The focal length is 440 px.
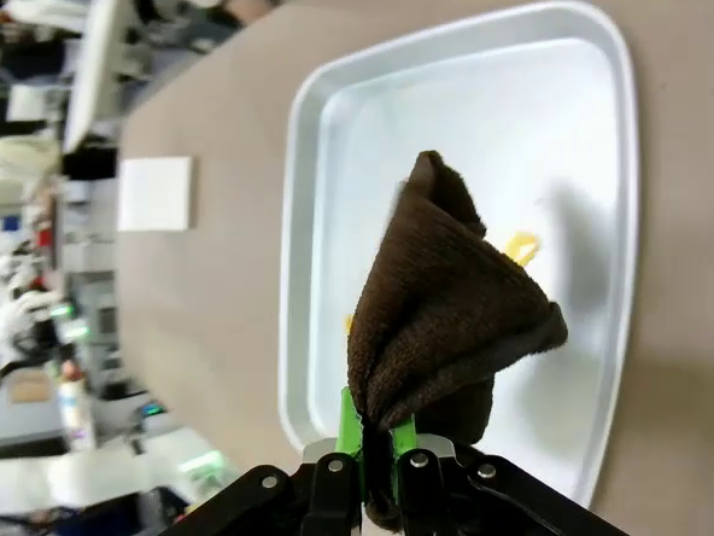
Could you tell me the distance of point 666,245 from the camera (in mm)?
201

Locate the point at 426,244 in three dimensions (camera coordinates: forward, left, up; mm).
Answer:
(118, -19, 6)

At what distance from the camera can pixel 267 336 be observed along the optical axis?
48.3cm

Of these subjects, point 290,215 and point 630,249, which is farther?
point 290,215

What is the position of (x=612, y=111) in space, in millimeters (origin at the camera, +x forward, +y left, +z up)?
(218, -150, 93)

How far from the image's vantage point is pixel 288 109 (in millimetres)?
446

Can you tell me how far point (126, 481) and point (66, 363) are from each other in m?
0.27

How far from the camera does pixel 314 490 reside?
0.09 m

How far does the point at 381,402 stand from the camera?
11.7 cm

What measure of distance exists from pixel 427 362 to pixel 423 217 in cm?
4.0

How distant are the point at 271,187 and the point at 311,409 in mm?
237

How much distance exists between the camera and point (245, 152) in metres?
0.51

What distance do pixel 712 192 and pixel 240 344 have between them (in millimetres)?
502

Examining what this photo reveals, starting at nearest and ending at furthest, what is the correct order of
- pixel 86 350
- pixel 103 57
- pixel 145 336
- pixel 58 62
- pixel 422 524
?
pixel 422 524
pixel 145 336
pixel 103 57
pixel 86 350
pixel 58 62

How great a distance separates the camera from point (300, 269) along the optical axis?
409 millimetres

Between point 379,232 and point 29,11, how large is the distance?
384.2 cm

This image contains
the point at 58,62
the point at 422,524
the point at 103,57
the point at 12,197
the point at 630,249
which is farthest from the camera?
the point at 12,197

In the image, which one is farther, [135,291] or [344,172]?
[135,291]

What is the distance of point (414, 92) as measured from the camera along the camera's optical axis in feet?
1.07

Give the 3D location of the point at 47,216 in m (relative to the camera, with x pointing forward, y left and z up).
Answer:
(1.865, 1.591, 0.277)

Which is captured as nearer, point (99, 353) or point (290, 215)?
point (290, 215)

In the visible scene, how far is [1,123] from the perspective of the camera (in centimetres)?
384.2

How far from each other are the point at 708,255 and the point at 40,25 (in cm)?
438.5
